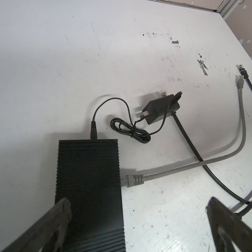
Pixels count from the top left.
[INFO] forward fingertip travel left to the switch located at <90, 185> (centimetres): 4
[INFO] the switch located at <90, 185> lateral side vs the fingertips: left
